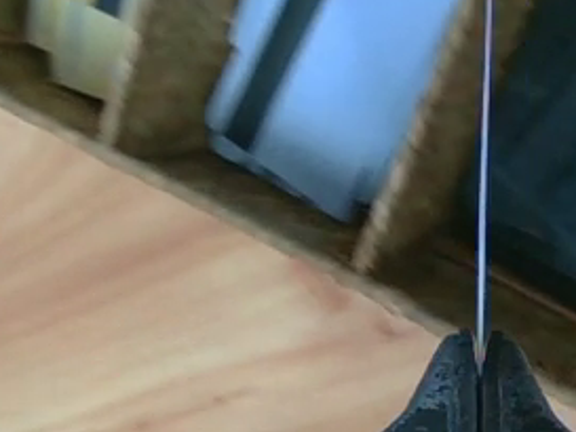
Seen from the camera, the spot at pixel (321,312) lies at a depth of 32 cm.
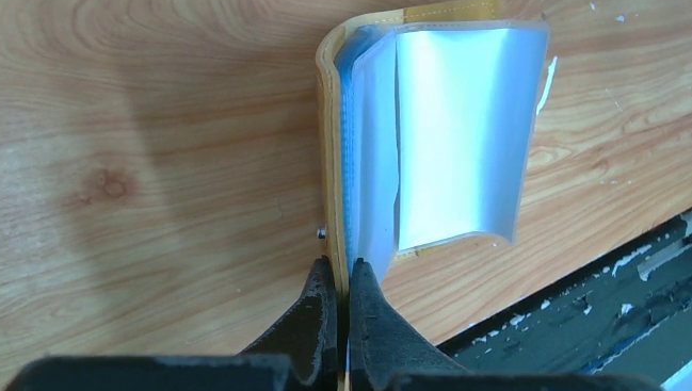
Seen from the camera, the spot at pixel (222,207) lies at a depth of 17 cm.
